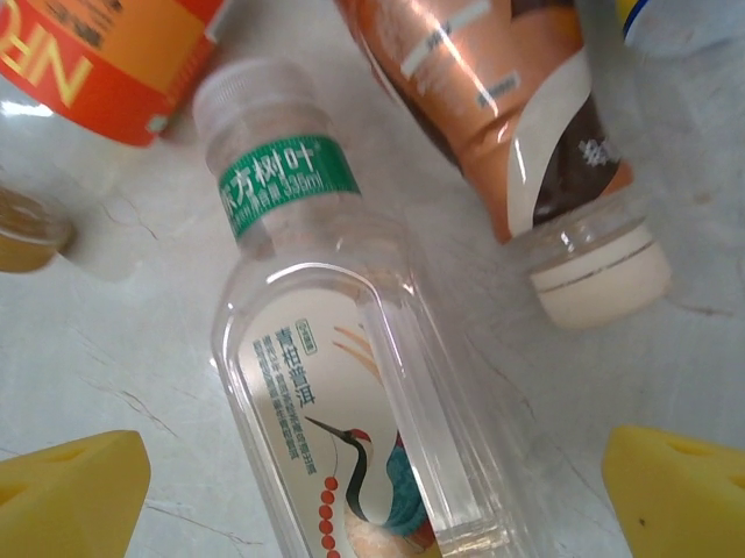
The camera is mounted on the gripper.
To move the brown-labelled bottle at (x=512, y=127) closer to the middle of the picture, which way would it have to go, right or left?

left

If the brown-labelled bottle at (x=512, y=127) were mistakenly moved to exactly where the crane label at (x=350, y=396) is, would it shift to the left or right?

left

